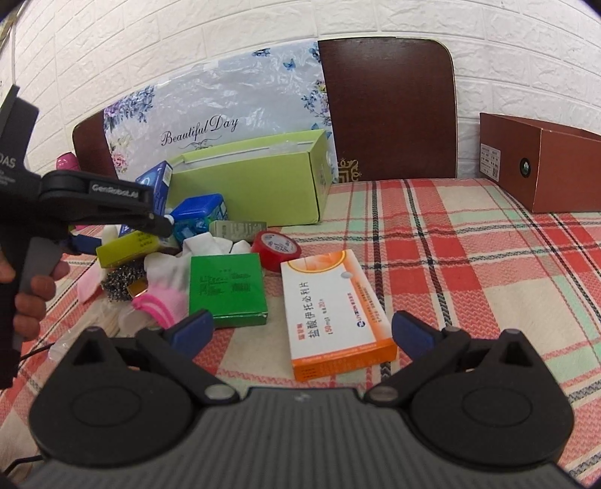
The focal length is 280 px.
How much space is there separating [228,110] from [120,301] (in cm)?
34.7

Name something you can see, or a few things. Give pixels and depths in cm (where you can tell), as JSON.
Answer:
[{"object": "brown box", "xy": [544, 165]}, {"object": "orange-and-white medicine box", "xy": [335, 312], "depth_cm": 18.6}, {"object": "flat green packet", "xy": [227, 287], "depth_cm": 21.0}, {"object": "red tape roll", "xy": [276, 246], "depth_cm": 25.9}, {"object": "steel scourer", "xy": [120, 280], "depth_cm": 23.6}, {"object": "checked counter", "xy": [469, 263], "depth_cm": 22.8}]

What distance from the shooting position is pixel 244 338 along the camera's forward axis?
19.9 centimetres

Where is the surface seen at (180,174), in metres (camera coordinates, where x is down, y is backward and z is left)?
(-0.088, -0.326, 0.154)

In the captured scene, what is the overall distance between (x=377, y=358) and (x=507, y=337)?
3.92 inches

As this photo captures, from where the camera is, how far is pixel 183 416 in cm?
4.5

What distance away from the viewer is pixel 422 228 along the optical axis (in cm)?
29.2

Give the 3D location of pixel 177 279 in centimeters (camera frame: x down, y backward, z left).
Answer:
(3.1, -22.3, 10.7)

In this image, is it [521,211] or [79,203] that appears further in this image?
[521,211]

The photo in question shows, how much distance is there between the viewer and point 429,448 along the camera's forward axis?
0.04 meters

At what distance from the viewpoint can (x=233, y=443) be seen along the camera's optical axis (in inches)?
1.58

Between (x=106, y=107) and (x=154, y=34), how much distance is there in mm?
198

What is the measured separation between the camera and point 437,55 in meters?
0.33

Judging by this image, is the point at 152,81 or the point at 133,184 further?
the point at 152,81

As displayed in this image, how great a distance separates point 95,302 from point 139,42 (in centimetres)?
51.2

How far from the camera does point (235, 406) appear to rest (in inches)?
2.02

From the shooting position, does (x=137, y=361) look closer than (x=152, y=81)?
Yes

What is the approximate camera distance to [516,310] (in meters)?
0.17
